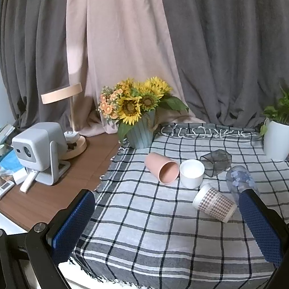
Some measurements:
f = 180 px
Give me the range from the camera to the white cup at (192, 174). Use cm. 45.3
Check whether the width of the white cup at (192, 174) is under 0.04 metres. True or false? False.
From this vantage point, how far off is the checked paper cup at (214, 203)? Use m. 0.365
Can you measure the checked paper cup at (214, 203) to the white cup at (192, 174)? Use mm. 109
